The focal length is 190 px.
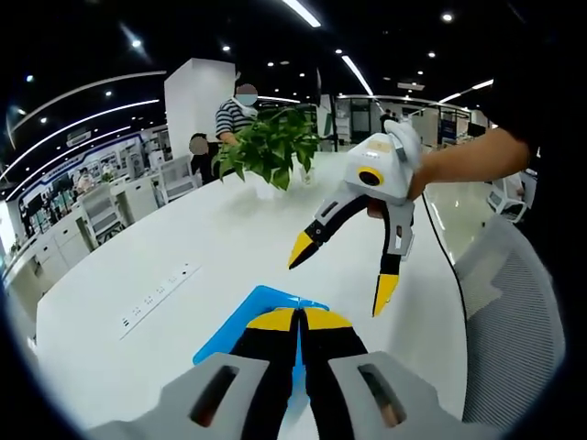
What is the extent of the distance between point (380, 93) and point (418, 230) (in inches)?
247.90

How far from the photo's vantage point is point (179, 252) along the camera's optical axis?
18.67 inches

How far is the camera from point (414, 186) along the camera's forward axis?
0.216 metres

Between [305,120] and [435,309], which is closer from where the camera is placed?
[435,309]

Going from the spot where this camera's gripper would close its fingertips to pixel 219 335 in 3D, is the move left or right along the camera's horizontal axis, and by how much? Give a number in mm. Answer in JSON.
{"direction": "left", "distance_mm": 109}

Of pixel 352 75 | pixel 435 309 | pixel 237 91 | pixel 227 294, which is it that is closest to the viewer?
pixel 435 309

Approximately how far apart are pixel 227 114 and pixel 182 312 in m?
1.323

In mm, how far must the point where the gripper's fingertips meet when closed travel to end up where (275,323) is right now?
32

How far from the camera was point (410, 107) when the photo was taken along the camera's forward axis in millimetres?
4600

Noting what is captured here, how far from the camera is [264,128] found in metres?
0.637

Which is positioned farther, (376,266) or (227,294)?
(376,266)

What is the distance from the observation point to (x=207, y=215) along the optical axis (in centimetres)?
67.9

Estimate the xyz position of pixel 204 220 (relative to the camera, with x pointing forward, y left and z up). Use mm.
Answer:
(646, 339, 1)

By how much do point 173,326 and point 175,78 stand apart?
153.32 inches

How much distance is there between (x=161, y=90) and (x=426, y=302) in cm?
520.1

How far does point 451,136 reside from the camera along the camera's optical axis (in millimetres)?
4127

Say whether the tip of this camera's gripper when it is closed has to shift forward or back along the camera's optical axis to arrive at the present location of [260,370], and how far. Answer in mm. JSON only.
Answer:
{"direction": "back", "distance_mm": 67}

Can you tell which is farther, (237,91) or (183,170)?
(183,170)

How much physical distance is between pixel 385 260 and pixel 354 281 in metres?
0.175

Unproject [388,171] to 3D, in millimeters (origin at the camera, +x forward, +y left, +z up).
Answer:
(162, -84, 45)

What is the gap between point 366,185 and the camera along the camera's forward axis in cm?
19.4

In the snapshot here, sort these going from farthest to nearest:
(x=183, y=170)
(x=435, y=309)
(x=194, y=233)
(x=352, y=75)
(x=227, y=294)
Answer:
1. (x=352, y=75)
2. (x=183, y=170)
3. (x=194, y=233)
4. (x=227, y=294)
5. (x=435, y=309)

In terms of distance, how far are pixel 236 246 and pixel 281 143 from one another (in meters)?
0.337

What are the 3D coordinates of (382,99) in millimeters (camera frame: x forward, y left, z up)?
(4838, -2708, 3849)

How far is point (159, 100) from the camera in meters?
3.152

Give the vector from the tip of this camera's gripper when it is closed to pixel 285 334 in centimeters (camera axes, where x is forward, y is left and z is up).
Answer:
(-3.8, 0.9, 0.7)

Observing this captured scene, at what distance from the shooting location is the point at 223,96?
2.831 m
